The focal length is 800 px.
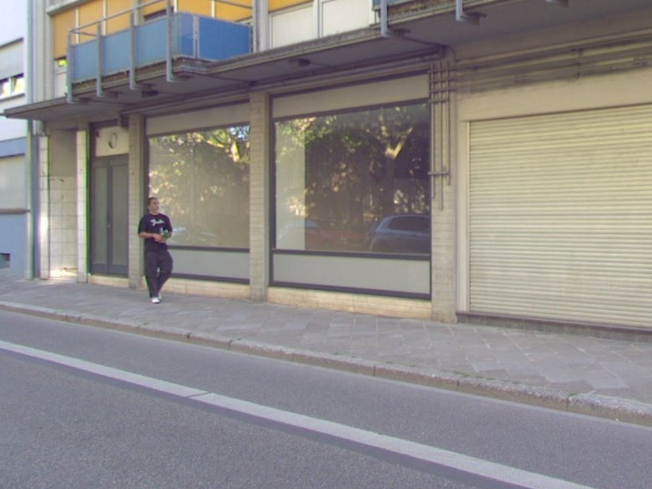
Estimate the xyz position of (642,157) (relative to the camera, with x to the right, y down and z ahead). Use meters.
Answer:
(3.47, -0.92, 8.41)

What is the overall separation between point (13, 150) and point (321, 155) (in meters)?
7.69

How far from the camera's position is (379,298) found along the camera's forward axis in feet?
37.4

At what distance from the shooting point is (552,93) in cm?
919

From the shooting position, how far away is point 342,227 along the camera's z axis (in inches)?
781

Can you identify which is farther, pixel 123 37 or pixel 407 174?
pixel 407 174

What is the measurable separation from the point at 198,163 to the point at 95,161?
2.40 m

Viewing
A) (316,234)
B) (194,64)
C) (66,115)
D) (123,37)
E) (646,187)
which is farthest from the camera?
(316,234)

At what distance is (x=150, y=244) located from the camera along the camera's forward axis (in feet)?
45.2

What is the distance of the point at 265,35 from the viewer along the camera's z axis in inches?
522

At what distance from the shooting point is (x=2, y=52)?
21448mm

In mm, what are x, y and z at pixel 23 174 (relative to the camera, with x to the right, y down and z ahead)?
(-7267, -1672, 20326)

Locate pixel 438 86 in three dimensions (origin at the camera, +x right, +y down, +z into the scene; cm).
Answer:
(149, -205, 1042)

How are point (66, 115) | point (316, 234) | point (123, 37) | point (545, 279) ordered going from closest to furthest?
1. point (545, 279)
2. point (123, 37)
3. point (66, 115)
4. point (316, 234)

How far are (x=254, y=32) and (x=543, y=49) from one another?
5.62 metres

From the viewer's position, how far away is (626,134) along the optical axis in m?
8.56

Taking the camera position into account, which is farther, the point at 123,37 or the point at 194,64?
the point at 123,37

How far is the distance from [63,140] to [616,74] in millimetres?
14292

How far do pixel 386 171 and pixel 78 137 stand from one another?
24.7 feet

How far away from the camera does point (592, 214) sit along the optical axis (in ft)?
29.1

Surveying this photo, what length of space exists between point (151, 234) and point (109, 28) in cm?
557

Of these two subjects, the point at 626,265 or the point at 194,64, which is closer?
the point at 626,265

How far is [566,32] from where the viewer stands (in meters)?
8.97
